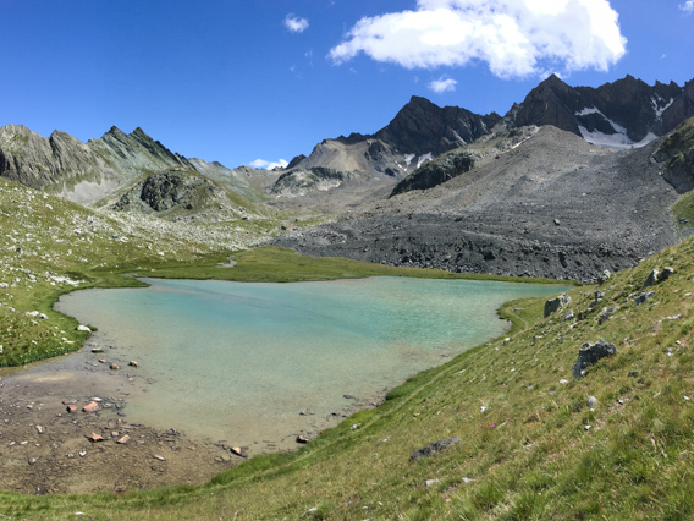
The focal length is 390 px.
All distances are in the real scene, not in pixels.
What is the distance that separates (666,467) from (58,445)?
26.1 meters

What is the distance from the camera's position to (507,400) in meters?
19.5

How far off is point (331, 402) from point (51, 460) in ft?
57.1

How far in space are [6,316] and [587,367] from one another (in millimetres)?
46912

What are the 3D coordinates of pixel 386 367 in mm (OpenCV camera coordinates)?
(3882, 10691, 39177)

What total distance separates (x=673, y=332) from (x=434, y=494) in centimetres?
1320

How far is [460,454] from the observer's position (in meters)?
14.6

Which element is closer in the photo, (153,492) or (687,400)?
(687,400)

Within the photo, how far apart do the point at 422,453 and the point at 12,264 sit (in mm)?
82407

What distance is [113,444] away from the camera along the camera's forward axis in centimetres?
2149

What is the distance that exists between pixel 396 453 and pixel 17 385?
27.7m

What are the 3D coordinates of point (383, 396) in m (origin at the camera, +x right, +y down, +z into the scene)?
(2.88, 11.16, 32.10)

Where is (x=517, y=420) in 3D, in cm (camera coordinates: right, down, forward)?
(681, 641, 1597)

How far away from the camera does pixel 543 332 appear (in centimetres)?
3245

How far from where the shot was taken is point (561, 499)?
8.48 meters

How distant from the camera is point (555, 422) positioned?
13997 mm

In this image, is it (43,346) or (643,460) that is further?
(43,346)

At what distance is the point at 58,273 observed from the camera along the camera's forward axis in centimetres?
7402

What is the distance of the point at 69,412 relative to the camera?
24.3 m

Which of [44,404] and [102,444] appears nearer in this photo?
[102,444]

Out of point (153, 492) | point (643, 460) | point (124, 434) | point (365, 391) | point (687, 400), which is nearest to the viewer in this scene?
point (643, 460)

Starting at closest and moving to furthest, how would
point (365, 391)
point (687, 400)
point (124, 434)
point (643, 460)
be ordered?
point (643, 460)
point (687, 400)
point (124, 434)
point (365, 391)

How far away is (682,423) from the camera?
370 inches
